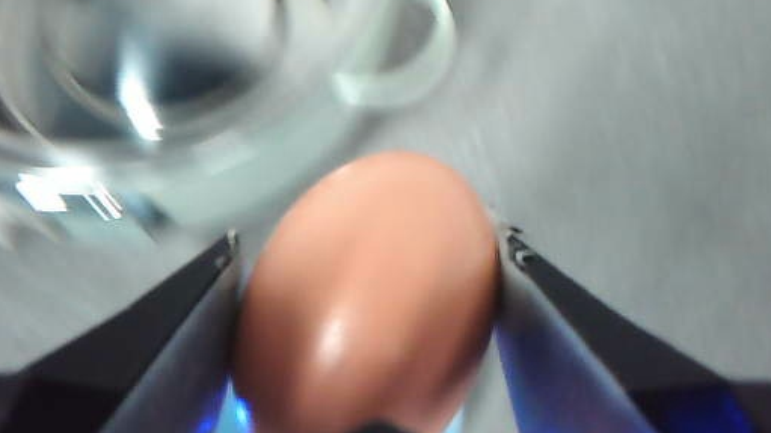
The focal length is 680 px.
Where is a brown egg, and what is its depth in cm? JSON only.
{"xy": [371, 300], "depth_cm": 10.1}
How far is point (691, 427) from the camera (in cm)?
6.7
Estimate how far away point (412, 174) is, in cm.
12.2
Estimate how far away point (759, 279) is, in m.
0.40
